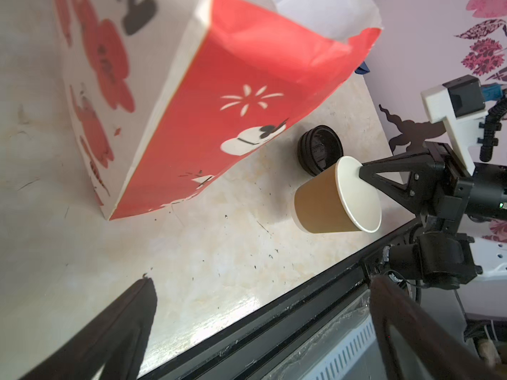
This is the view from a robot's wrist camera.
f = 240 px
TCP approach offset of the paper cup near 333,198 = 6.5 inches
left or right from the fingertips to the paper cup near 333,198 = right
